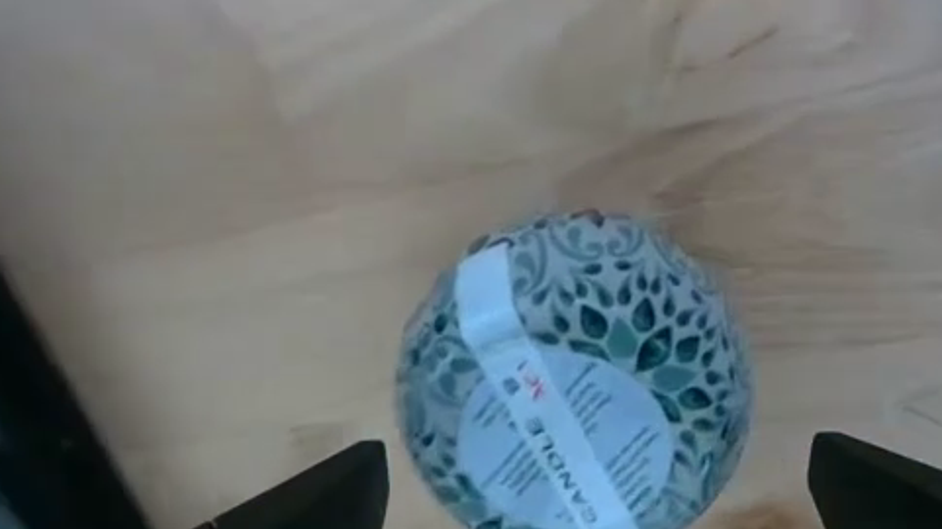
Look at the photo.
Compute the distance between the fingertips and the round patterned candle tin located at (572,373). (Unit: cm) Answer: Approx. 1.9 cm
